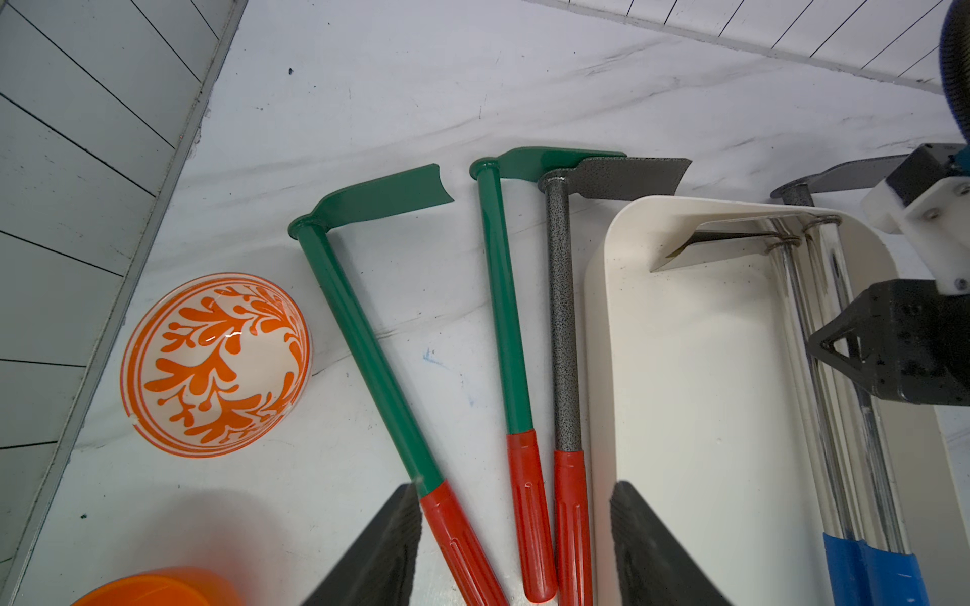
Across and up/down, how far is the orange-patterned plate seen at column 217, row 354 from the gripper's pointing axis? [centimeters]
You'd move 21.5 cm left and 6.0 cm down.
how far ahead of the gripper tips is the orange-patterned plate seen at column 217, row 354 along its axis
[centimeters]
15.2 cm in the pointing direction.
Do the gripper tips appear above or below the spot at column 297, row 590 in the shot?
In the shot, the gripper tips are above the spot at column 297, row 590.
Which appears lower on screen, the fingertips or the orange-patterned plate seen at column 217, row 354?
The fingertips are lower in the image.
